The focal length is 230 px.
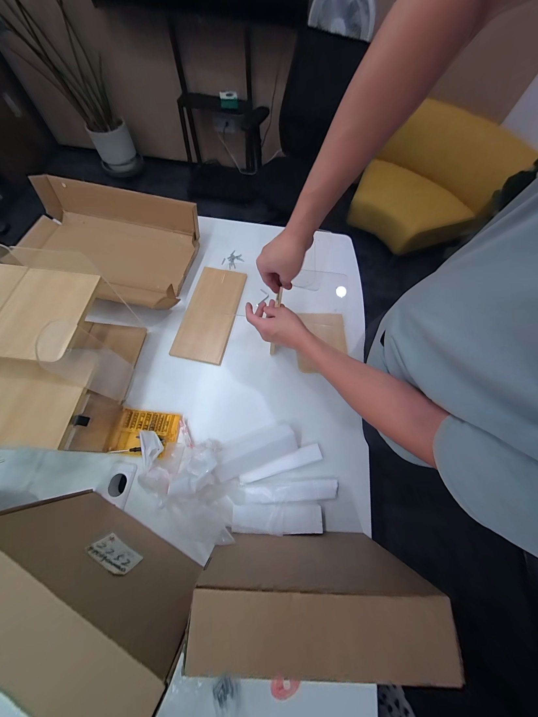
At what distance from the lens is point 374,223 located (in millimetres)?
1661

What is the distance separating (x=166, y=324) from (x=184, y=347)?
10.2 cm

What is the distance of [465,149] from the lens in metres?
1.441

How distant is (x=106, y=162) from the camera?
193.3 centimetres

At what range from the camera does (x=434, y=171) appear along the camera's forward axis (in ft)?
5.111

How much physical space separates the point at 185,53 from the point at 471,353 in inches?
83.94

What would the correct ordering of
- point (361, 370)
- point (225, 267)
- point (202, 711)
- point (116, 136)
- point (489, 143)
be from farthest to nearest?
point (116, 136)
point (489, 143)
point (225, 267)
point (202, 711)
point (361, 370)

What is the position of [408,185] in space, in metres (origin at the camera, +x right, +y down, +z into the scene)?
(0.957, -1.185, 1.605)

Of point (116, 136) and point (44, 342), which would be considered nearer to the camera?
point (44, 342)

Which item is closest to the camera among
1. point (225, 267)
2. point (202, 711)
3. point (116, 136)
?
point (202, 711)

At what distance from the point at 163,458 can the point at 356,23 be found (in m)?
2.058

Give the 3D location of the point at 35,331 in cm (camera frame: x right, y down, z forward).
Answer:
(-43.1, -5.0, 43.2)

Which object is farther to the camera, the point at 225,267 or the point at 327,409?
the point at 225,267

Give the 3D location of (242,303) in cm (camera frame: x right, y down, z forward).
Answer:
(-9.0, -18.4, 78.4)

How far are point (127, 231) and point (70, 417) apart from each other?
0.723 m

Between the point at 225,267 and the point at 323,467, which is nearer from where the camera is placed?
the point at 323,467

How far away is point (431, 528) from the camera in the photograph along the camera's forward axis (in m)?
1.369

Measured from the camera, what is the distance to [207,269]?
818 millimetres

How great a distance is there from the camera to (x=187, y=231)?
0.819 m

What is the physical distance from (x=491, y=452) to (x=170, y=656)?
44.6 centimetres

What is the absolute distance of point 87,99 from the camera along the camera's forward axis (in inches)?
63.50

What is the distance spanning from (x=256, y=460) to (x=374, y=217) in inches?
71.74

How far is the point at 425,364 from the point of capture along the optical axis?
0.311 meters
